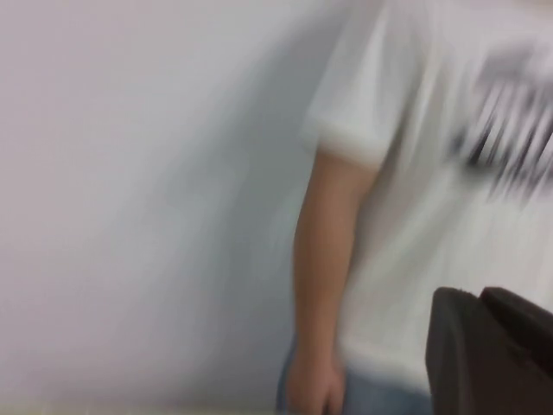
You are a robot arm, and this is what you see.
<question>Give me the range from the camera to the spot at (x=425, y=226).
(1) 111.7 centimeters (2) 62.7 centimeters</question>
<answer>(2) 62.7 centimeters</answer>
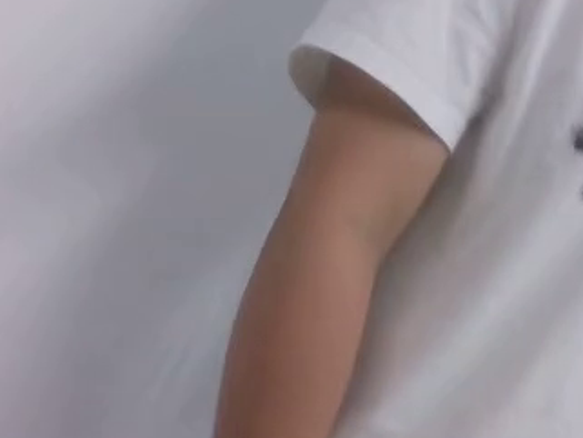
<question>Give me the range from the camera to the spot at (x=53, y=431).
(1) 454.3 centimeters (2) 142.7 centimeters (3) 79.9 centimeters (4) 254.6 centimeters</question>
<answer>(3) 79.9 centimeters</answer>
